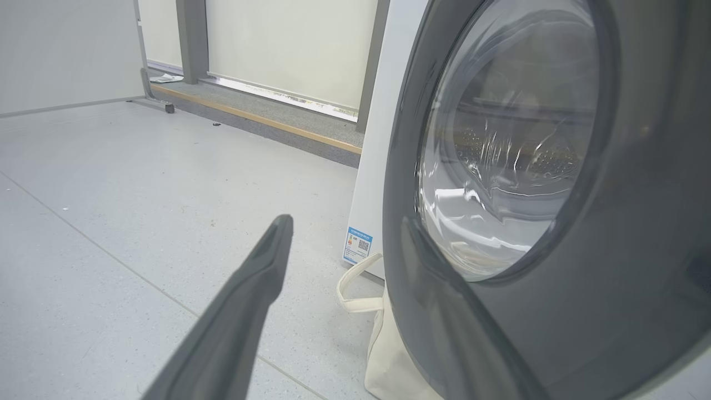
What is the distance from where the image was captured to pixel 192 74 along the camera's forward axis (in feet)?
5.711

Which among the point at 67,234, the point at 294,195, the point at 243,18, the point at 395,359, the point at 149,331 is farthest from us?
the point at 243,18

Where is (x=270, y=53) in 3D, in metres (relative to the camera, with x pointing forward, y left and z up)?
(1.644, 0.498, 0.843)

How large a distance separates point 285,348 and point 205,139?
1.178 m

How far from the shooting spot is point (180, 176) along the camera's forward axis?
1.033m

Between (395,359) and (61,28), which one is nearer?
(395,359)

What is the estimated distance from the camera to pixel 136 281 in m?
0.610

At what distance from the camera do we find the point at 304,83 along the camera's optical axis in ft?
5.358

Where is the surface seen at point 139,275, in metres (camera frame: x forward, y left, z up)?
(0.627, 0.497, -0.194)

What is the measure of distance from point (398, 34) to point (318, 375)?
24.87 inches

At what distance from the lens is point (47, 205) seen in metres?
0.766

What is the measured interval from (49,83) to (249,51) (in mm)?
981

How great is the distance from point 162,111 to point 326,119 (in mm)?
1022

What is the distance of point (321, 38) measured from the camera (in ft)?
4.848

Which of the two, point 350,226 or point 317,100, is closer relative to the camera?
point 350,226

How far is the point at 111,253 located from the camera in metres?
0.663

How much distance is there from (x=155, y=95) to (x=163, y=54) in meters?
0.358

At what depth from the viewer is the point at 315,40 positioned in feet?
4.916

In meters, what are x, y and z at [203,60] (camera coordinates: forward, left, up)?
(1.767, 0.977, 0.862)

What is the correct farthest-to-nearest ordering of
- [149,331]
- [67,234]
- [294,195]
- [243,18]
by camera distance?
[243,18] > [294,195] > [67,234] > [149,331]

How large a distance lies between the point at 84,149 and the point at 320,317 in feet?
4.029

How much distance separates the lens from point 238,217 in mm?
887

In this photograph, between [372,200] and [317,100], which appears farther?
[317,100]
